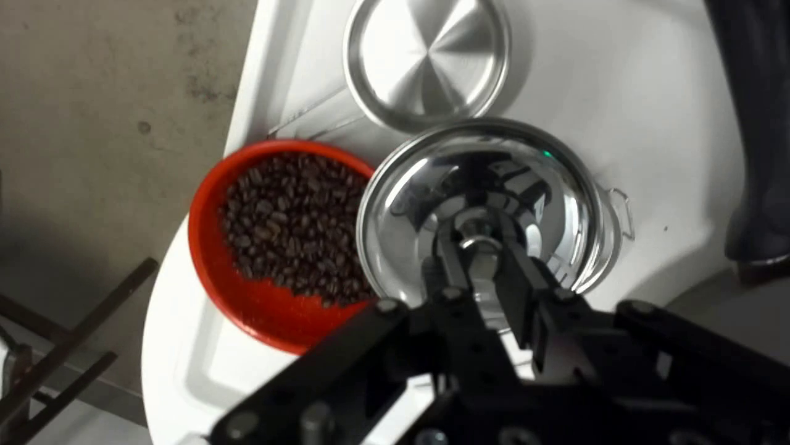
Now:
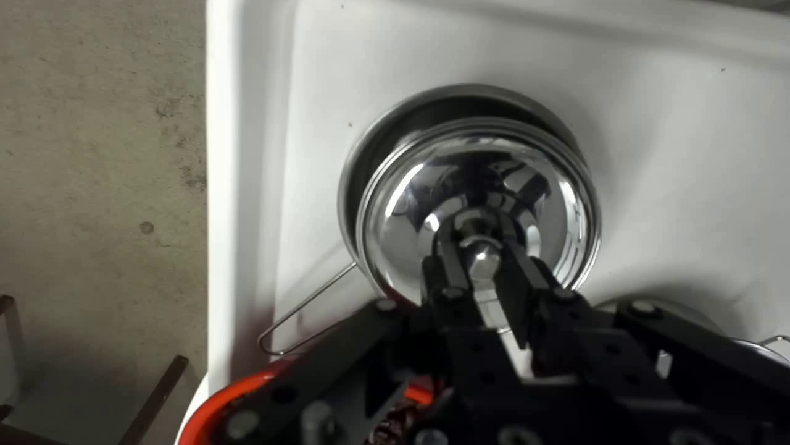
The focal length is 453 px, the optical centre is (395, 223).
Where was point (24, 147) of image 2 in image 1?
[41, 24]
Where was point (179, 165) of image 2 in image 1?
[187, 74]
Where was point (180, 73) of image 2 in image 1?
out of view
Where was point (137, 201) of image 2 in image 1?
[140, 100]
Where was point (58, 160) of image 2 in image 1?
[71, 44]
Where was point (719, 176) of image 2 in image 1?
[600, 73]
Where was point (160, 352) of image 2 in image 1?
[133, 251]
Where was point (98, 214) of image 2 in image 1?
[100, 104]
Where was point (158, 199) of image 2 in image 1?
[160, 102]
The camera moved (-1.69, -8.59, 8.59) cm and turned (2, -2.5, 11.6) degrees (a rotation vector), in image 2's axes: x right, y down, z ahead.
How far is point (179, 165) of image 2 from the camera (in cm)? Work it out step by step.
Match in image 1: (187, 74)
Lens distortion: small
Without the rotation = (187, 74) rotated by (-2, 2.5, -11.6) degrees = (189, 135)
Disparity in y = 135 - 165 = -30 px
Pixels from centre = 135 - 223 = -88 px
Depth = (focal length * move down - pixels from centre * move ahead) / disparity = (453 * (-8.59) - (-88) * 8.59) / (-30) = (-3891.27 - (-755.92)) / (-30) = -3135.35 / (-30) = 104.5 cm
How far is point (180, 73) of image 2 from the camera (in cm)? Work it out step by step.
Match in image 1: out of view, so can't triangulate
Depth by eye ≈ 94.3 cm
